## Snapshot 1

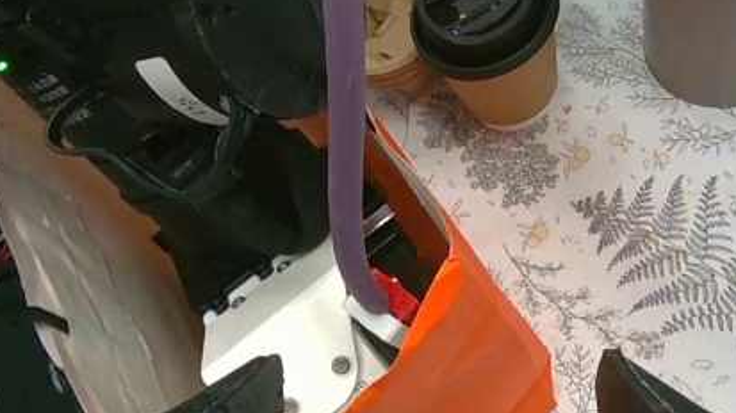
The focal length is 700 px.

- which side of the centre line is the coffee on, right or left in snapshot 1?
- right
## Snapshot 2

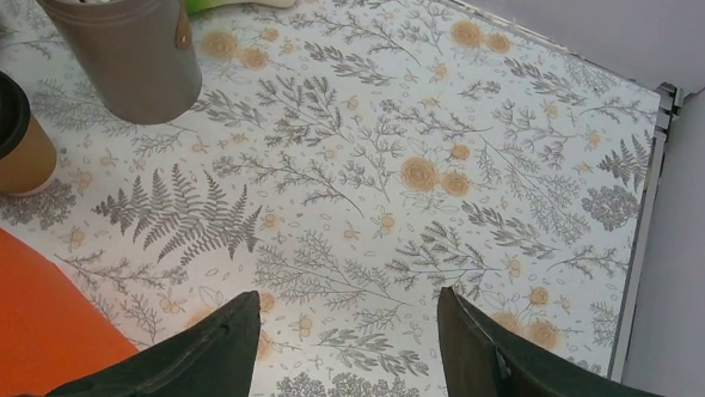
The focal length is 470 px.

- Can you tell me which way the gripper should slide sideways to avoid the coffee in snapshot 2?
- right
